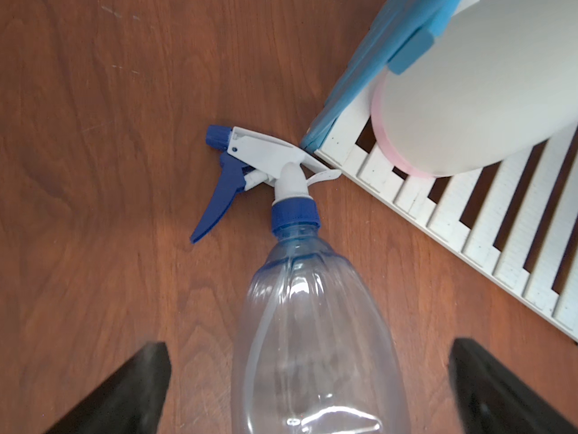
Query: Sideways distance, fingertips to the cream-white bottle (metres)?
Result: right: 0.089 m
Query: How far up or down in the gripper frame must the TCP shift to be aligned with the cream-white bottle (metres)?
Result: up: 0.081 m
Query: What distance along the pointing axis separates the jaws from the cream-white bottle (metres)?
Result: about 0.057 m
